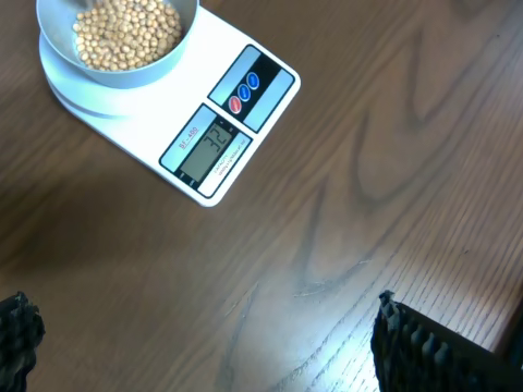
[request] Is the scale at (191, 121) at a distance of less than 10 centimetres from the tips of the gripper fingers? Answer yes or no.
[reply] No
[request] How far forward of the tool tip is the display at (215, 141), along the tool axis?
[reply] Still 227 millimetres.
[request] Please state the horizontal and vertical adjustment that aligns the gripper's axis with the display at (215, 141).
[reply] Go 5 millimetres right and 20 millimetres down.
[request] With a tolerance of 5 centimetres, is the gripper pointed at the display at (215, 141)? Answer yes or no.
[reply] Yes
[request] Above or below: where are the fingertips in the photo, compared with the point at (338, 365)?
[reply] In the photo, the fingertips are above the point at (338, 365).
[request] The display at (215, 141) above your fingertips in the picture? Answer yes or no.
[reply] Yes.
